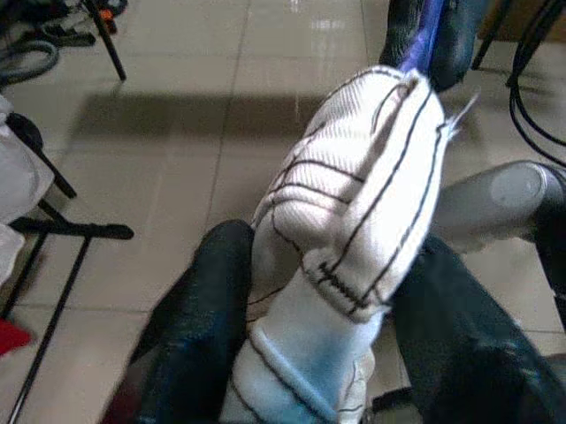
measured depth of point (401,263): 6.6 cm
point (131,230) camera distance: 97.3 cm
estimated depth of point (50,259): 95.0 cm
